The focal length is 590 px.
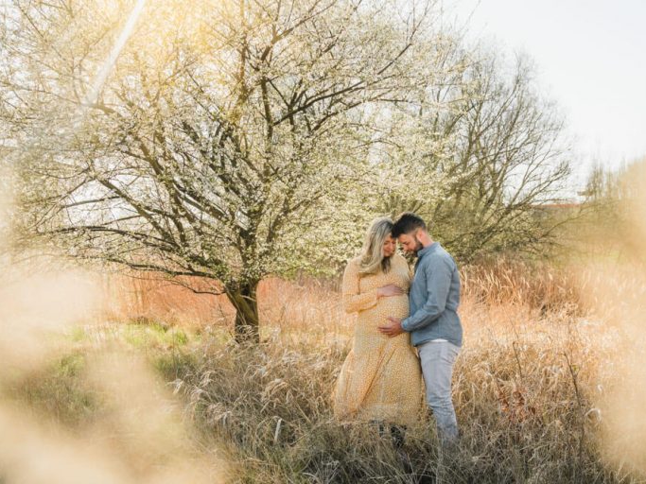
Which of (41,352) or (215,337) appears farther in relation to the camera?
(41,352)

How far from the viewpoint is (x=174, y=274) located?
7.24 metres

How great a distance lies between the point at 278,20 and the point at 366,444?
15.5 ft

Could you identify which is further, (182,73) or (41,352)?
(41,352)

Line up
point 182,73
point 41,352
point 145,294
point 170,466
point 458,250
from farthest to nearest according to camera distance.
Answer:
point 458,250 > point 145,294 > point 41,352 > point 182,73 > point 170,466

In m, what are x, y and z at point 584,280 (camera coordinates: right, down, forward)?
(3.51, 0.51, 7.83)

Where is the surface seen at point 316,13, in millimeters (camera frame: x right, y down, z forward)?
(-74, -2596, 6689)

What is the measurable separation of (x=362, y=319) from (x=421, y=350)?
512mm

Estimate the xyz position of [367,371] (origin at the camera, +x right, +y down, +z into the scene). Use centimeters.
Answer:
(34, 100, 451)

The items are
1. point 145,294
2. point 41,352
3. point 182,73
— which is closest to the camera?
point 182,73

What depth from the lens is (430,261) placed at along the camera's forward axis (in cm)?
429

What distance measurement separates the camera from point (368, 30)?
7048 mm

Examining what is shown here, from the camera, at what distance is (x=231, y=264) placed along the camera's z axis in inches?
279

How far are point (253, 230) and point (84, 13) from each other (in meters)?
2.87

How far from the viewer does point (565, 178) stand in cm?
1765

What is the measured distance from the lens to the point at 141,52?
6.15 meters

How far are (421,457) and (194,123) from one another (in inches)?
175

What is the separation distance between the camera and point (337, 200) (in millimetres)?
7158

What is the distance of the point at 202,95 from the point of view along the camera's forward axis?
6472 millimetres

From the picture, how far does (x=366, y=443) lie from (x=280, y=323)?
8.45 feet

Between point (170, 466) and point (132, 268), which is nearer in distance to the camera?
point (170, 466)

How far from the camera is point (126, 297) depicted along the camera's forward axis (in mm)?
10903

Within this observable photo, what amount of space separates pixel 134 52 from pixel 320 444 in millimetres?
4286
